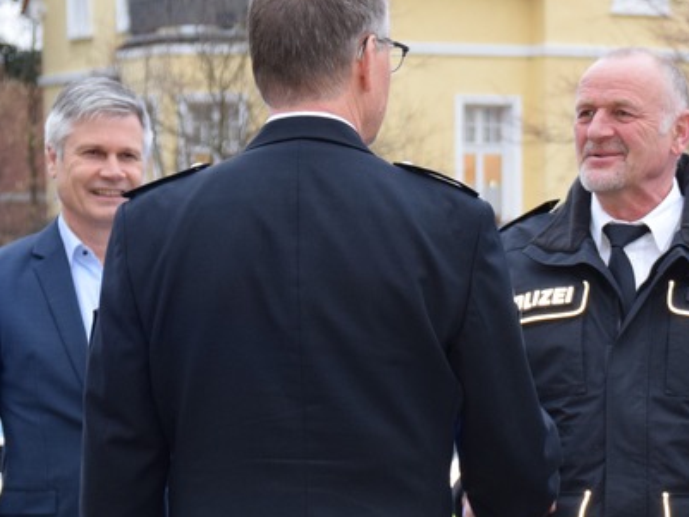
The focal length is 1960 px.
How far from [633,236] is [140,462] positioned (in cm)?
164

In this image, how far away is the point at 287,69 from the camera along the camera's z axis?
9.77ft

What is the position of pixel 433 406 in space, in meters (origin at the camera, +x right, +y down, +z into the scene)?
(0.13, 0.22, 2.92)

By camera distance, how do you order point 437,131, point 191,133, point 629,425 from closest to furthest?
point 629,425, point 191,133, point 437,131

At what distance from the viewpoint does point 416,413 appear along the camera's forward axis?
289cm

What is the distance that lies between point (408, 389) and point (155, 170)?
22745mm

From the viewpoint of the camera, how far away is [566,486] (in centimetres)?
407

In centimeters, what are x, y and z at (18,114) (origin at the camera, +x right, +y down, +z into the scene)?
(-566, -250, 3401)

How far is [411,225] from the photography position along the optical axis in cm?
291

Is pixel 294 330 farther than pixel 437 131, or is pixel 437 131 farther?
pixel 437 131

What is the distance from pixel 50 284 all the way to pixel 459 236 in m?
1.70

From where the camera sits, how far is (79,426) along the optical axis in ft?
14.0

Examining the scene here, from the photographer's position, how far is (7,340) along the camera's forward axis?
14.1ft

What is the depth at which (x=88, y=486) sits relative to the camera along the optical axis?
3.03 m

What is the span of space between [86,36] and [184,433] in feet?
109

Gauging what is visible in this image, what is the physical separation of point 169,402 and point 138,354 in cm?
9

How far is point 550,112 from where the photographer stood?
3288cm

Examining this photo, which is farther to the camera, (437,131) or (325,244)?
(437,131)

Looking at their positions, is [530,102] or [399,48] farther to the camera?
[530,102]

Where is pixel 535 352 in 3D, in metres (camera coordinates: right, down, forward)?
(0.40, 0.20, 4.14)

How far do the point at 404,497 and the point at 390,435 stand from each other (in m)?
0.09

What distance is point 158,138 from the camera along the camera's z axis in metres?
25.8

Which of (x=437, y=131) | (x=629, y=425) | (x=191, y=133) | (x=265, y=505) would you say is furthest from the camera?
(x=437, y=131)
